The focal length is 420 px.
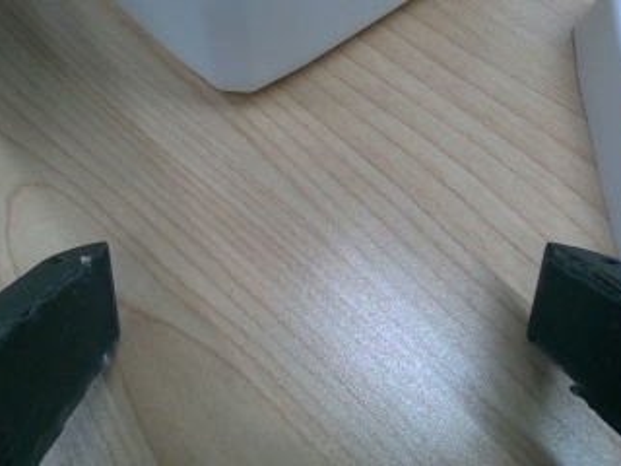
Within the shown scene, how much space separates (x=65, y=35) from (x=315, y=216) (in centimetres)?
10.8

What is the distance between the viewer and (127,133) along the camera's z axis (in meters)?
0.120

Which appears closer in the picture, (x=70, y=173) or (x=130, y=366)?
(x=130, y=366)

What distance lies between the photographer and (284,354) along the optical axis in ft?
0.309

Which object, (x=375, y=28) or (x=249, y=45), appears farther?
(x=375, y=28)

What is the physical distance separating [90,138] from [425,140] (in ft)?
0.319

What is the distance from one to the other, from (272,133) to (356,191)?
0.030 m

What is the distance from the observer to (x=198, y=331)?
0.314 feet

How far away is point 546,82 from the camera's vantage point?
13.5 centimetres

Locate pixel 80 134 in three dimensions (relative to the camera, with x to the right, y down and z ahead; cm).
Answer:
(-6.7, -2.9, 11.9)

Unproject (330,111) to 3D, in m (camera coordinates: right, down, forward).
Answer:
(0.006, -0.036, 0.126)

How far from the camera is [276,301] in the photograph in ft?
0.327

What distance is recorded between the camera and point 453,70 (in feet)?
0.446

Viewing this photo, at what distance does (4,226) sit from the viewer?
0.345ft

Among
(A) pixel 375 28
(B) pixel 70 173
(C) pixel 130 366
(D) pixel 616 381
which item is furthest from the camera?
(A) pixel 375 28

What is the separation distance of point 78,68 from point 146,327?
0.090 meters

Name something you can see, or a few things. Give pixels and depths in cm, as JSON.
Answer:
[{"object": "bin", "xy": [262, 37], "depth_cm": 10.6}]

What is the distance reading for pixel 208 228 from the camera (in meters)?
0.108
